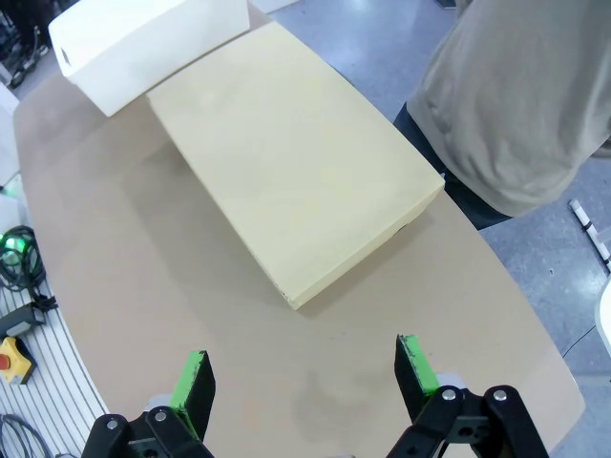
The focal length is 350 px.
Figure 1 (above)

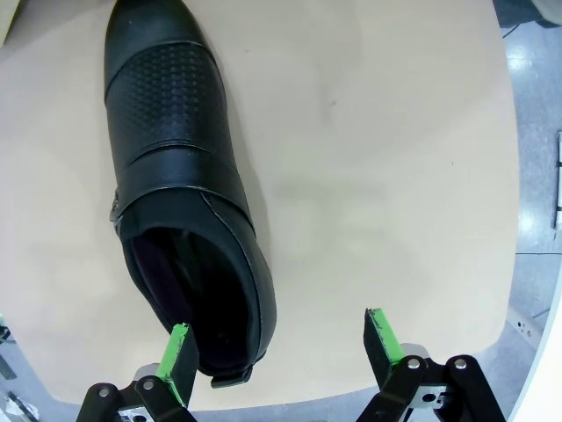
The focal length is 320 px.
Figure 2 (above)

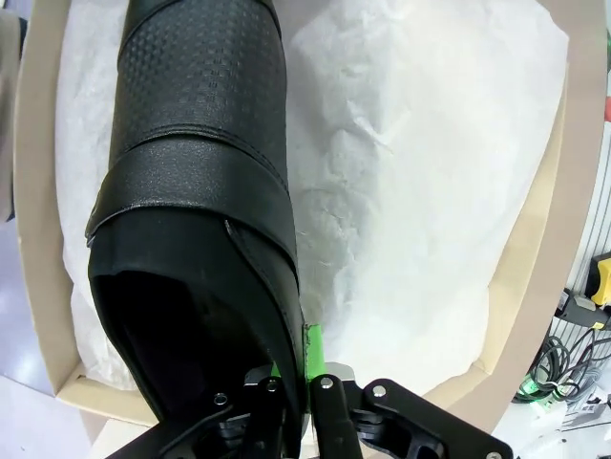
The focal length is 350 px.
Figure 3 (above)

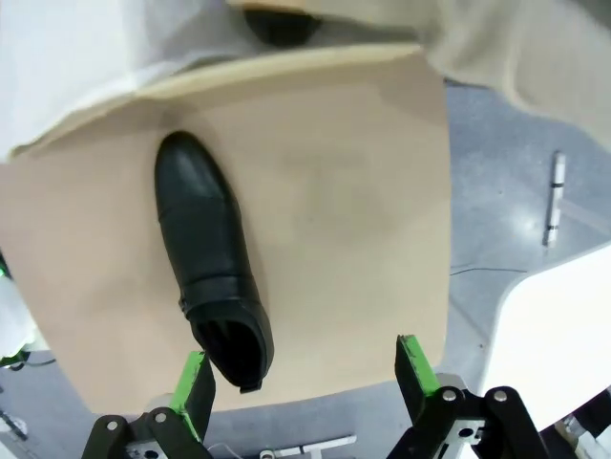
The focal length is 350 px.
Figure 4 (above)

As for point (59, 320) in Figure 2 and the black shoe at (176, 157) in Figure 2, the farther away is point (59, 320) in Figure 2.
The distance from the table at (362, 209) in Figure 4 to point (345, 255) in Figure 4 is 5.8 cm.
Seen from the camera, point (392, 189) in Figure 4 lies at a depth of 37.4 cm.
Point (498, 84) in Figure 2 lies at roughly 20.8 cm from the camera.
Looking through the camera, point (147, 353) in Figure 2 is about 28.4 cm away.
